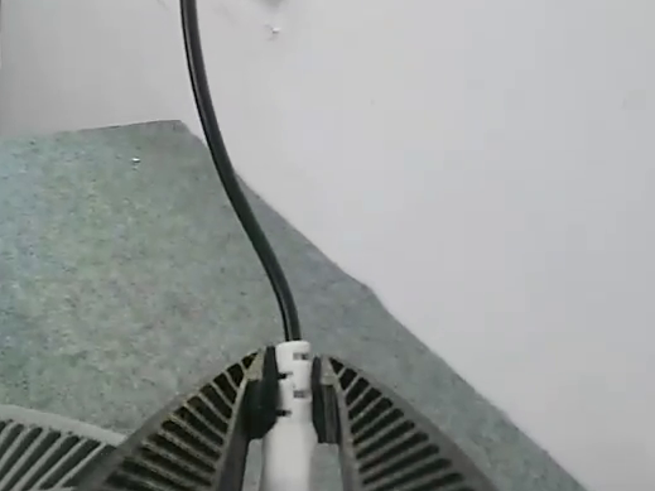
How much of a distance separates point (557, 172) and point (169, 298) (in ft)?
1.143

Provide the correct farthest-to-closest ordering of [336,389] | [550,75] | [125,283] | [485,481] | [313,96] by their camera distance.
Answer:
[313,96], [125,283], [550,75], [336,389], [485,481]

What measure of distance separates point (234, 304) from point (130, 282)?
0.310ft

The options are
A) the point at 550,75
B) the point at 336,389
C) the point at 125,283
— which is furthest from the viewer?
the point at 125,283

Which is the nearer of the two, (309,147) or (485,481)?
(485,481)

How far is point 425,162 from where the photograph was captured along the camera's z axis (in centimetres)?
53.4

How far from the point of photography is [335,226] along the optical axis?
627 mm

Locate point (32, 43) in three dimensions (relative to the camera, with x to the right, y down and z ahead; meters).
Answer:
(-0.524, -0.358, 1.027)

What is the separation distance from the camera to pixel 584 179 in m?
0.441

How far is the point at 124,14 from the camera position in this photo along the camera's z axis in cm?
81.7

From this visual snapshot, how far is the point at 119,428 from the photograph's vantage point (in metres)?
0.405

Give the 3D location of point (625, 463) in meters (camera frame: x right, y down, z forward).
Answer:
(0.245, 0.180, 0.465)

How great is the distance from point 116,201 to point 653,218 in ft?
1.625

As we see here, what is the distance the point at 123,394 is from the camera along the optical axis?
0.426 meters

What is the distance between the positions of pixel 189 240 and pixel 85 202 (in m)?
0.112

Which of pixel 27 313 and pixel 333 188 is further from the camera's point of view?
pixel 333 188

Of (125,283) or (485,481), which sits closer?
(485,481)

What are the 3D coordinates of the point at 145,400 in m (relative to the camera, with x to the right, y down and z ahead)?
(-0.136, 0.116, 0.428)

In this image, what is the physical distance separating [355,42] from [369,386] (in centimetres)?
50.4

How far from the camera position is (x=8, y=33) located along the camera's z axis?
3.572ft

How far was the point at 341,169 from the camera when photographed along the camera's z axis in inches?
23.86

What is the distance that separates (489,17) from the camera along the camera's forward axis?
46.6 centimetres

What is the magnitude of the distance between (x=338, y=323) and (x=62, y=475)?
0.440 meters
